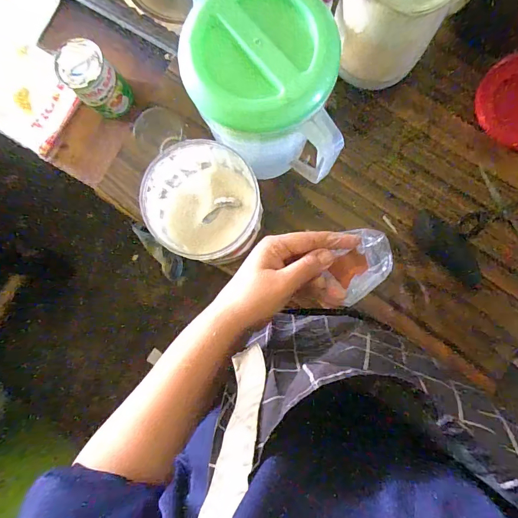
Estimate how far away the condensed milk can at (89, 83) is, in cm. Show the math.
Edges: (61, 46), (127, 112)
Real size ≈ 14.3 cm
Apparent size = √((127 − 61)² + (112 − 46)²) = 93 px
Focal length ≈ 370 px
Distance = focal length × real size / apparent size = 370 × 14.3 / 93 = 56.9 cm
